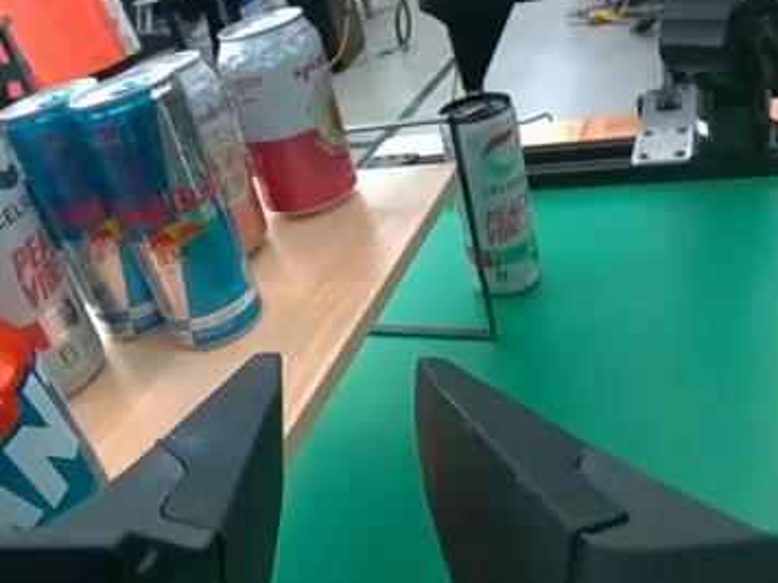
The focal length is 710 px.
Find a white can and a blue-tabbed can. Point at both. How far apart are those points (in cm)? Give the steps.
White can: pixel (481, 114), depth ≈ 50.8 cm
Blue-tabbed can: pixel (136, 123), depth ≈ 31.1 cm
Offset in the image plane ≈ 21.1 cm
Depth offset = 50.8 - 31.1 = 19.7 cm
Total distance = √(offset in the image plane² + depth offset²) = √(21.1² + 19.7²) = 28.9 cm
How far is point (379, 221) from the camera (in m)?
0.430
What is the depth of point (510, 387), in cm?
48.7
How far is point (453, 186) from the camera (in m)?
0.460
